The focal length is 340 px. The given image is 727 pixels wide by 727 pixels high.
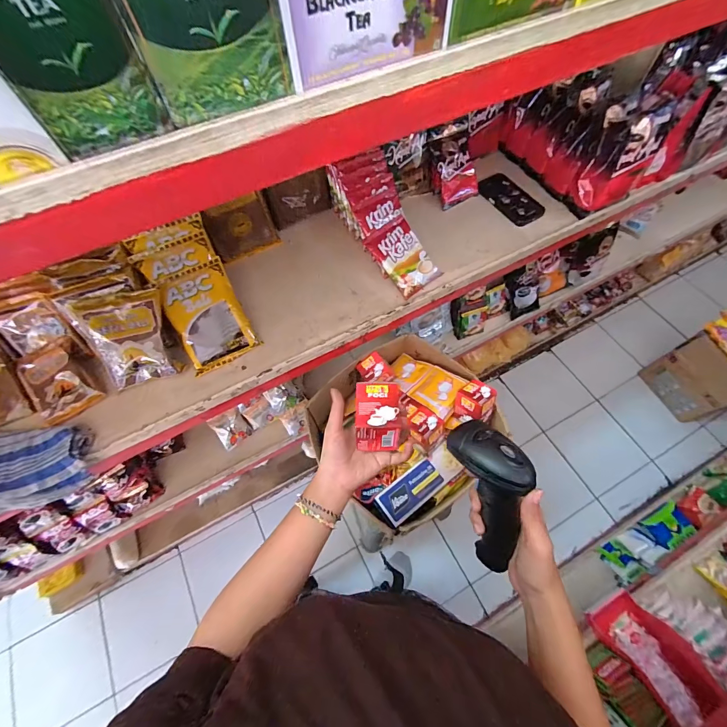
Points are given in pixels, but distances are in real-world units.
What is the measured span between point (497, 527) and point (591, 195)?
2.441ft

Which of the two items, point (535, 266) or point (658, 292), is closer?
point (535, 266)

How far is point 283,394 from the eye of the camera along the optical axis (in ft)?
2.975

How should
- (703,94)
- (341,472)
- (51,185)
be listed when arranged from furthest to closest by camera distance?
(703,94)
(341,472)
(51,185)

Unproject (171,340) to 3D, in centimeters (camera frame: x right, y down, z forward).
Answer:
(-37.5, -4.5, 66.5)

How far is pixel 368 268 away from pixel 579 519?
51.40 inches

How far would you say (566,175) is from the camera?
29.86 inches

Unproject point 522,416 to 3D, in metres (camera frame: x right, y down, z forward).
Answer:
(0.704, 0.234, 1.505)

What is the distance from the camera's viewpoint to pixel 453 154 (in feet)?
2.515

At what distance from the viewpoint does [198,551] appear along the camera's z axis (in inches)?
52.44

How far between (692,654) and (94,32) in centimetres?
121.1

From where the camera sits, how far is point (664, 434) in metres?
1.460

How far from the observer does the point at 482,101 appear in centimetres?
39.8

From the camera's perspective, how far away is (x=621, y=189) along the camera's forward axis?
2.411 feet

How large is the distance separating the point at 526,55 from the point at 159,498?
1.146 metres

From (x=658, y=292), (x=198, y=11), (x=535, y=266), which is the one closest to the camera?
(x=198, y=11)

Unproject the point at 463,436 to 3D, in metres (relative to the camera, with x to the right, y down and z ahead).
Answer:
(0.111, 0.081, 0.378)

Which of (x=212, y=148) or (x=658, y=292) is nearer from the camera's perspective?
(x=212, y=148)

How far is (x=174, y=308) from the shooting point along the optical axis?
605 mm

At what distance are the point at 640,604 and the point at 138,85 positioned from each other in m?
1.221

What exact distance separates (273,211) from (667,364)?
65.97 inches

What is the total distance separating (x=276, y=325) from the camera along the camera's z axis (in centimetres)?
67.2
